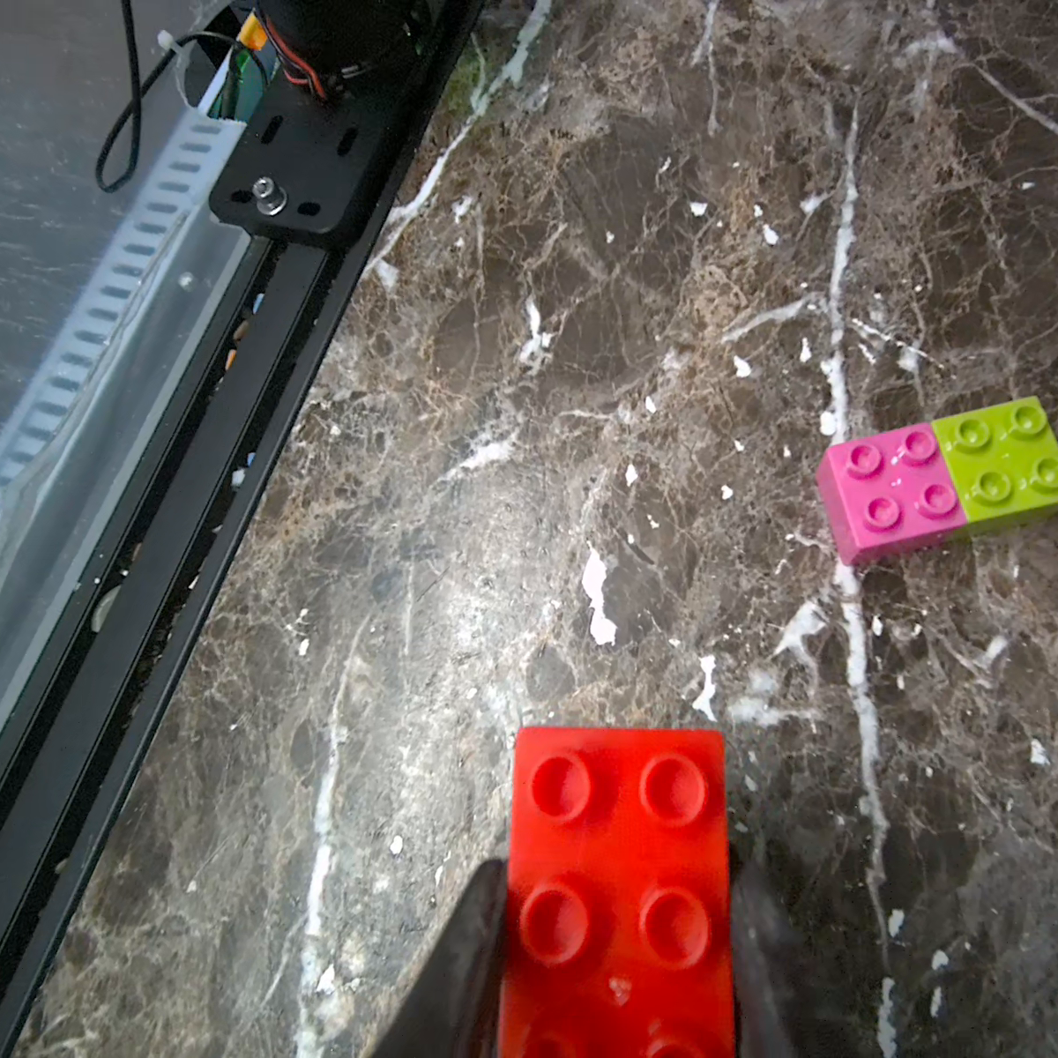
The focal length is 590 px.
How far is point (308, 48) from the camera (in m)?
0.250
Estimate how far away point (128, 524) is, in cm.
23.4
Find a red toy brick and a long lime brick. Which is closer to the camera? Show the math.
Red toy brick: at (614, 986), depth ≈ 7.8 cm
Long lime brick: at (1009, 468), depth ≈ 17.3 cm
Compare the depths: 7.8 < 17.3
Closer to the camera: red toy brick
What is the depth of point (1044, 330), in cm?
20.2
